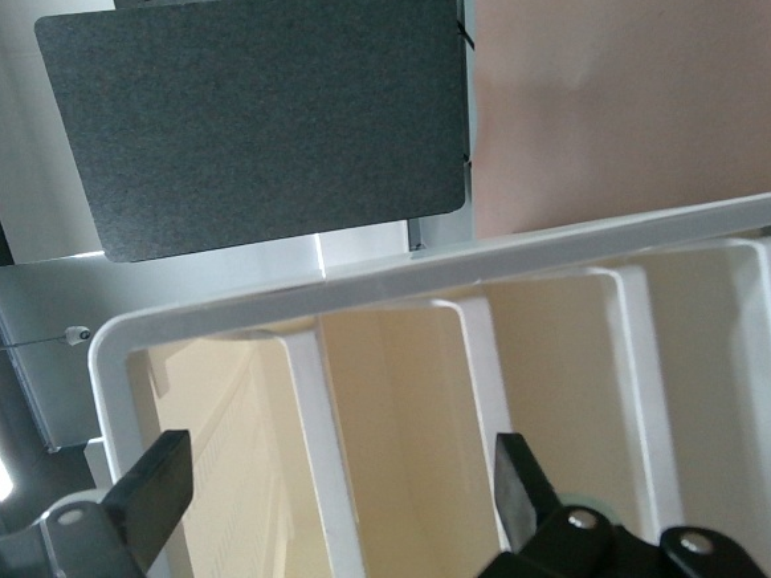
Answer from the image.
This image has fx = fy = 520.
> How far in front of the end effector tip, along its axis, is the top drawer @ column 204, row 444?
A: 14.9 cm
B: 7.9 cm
B
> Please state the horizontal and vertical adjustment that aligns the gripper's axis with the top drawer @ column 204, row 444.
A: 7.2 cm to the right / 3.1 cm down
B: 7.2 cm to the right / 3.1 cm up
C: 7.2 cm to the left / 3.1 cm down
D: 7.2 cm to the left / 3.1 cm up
C
